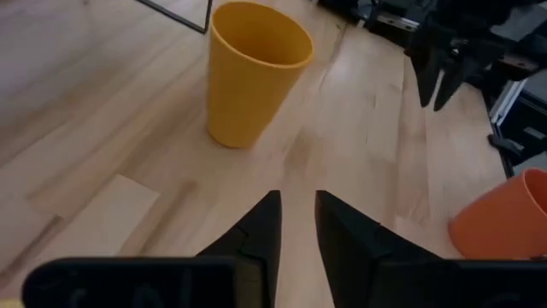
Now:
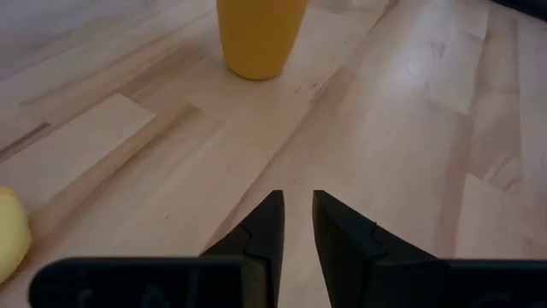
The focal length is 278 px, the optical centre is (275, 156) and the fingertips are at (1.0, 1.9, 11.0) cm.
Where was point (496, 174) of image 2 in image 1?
[413, 213]
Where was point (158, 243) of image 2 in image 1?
out of view
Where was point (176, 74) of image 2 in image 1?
[168, 146]
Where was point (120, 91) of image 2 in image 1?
[121, 171]
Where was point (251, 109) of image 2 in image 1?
[238, 179]
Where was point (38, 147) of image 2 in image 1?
[57, 244]
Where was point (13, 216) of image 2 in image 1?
out of view
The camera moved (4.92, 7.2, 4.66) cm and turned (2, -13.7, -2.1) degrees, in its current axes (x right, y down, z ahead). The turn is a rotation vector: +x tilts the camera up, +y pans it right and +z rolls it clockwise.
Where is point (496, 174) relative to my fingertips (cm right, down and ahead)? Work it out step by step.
In image 1: (413, 213)
Lens distortion: small
Without the rotation = (413, 213) rotated by (-2, 13.7, 2.1) degrees = (508, 241)
Parallax in y = 241 - 174 = 67 px
Pixels from centre = 241 - 156 = 85 px
Depth = (focal length * move down - pixels from centre * move ahead) / parallax = (278 * 7.2 - 85 * 4.66) / 67 = (2001.6 - 396.1) / 67 = 1605.5 / 67 = 24.0 cm
Right of the camera: about 19.4 cm
Down from the camera: about 1.6 cm
From the fingertips = (right, down, depth) - fingertips = (19.4, 1.6, 24.0) - (1.0, 1.9, 11.0) = (18.4, -0.3, 13.0) cm
Would the fingertips close on that exact spot? no
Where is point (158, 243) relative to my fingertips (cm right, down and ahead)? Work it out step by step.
In image 1: out of view, so can't triangulate
Depth: about 15.9 cm
Right of the camera = (x - centre x) * depth / focal length = (158 - 275) * 15.9 / 278 = -6.7 cm
Down from the camera = (y - centre y) * depth / focal length = (243 - 156) * 15.9 / 278 = 5.0 cm
From the fingertips = (right, down, depth) - fingertips = (-6.7, 5.0, 15.9) - (1.0, 1.9, 11.0) = (-7.7, 3.1, 4.9) cm
Would the fingertips close on that exact spot? no
